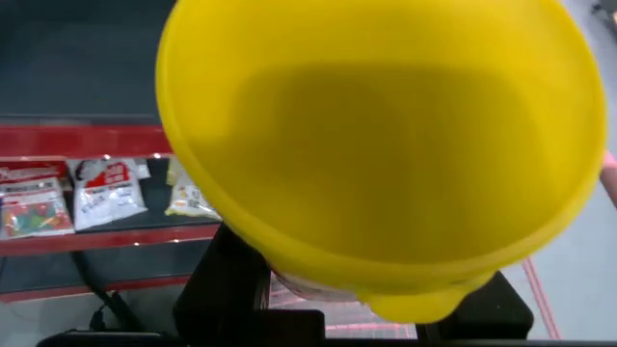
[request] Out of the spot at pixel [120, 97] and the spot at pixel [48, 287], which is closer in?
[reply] spot at pixel [120, 97]
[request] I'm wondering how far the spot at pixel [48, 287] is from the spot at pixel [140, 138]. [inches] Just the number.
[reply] 36.7
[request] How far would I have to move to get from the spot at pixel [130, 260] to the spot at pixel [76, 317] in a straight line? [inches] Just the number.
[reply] 10.1
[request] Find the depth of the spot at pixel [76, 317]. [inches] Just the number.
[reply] 39.6
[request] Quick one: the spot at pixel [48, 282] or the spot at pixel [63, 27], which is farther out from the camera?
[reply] spot at pixel [48, 282]
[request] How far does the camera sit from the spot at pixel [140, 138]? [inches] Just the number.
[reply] 13.3
